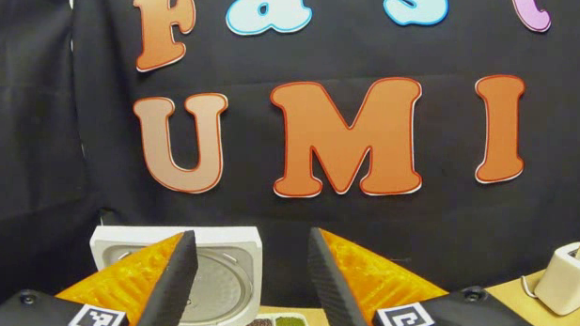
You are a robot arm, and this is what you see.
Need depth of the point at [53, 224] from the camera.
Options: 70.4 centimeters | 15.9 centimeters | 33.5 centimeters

70.4 centimeters

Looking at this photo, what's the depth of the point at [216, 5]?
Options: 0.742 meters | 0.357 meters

0.742 meters

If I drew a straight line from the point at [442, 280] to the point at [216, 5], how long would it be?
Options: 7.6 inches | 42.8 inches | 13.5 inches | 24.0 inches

42.8 inches

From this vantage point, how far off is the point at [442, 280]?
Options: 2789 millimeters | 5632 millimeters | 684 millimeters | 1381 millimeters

684 millimeters

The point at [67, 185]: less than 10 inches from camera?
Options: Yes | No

No

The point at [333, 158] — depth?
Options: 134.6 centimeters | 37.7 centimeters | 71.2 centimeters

71.2 centimeters

